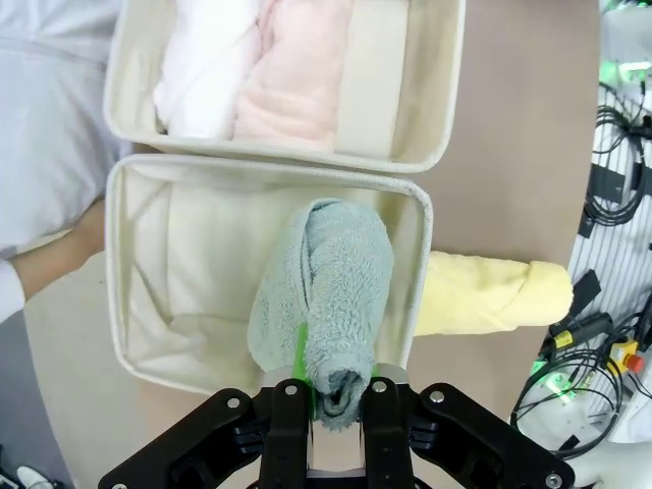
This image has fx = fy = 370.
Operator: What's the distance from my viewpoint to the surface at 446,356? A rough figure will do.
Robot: 47 centimetres
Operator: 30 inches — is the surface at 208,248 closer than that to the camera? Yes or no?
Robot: yes
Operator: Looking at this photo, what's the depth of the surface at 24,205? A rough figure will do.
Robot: 30 centimetres
